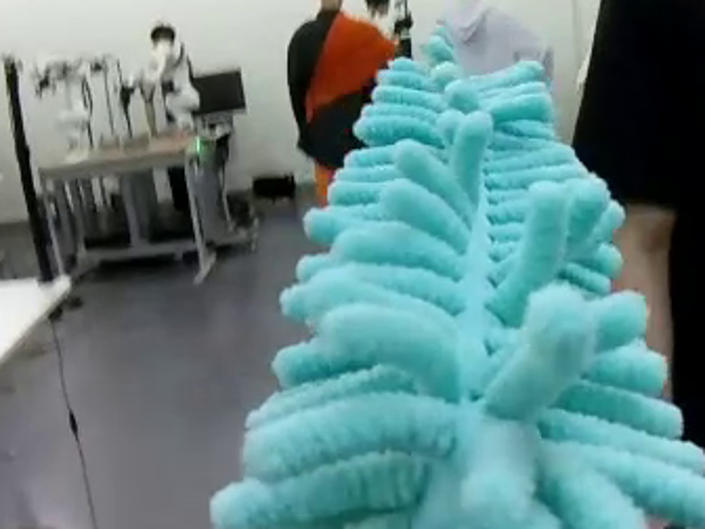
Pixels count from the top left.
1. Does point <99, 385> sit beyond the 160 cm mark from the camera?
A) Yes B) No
A
